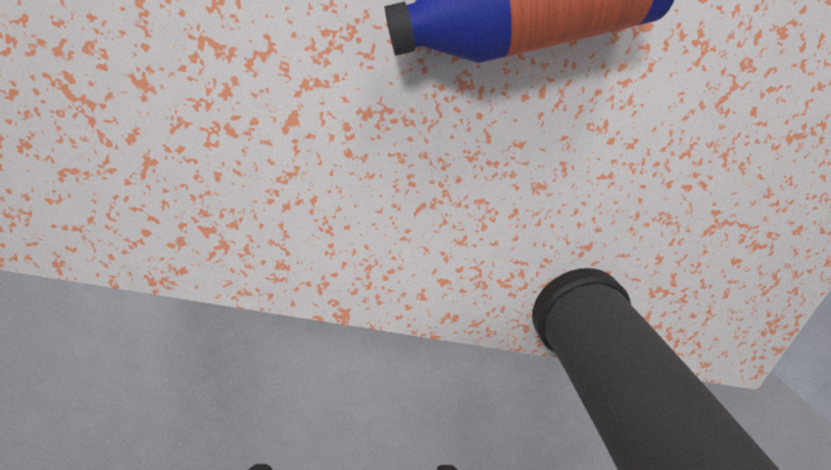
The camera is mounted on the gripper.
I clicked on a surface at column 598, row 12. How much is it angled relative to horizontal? 29 deg
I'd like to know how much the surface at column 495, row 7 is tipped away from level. 2 deg
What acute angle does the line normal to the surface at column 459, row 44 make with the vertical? 48 deg
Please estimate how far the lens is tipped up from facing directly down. 26 deg
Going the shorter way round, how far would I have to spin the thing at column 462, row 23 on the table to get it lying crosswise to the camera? 12 deg
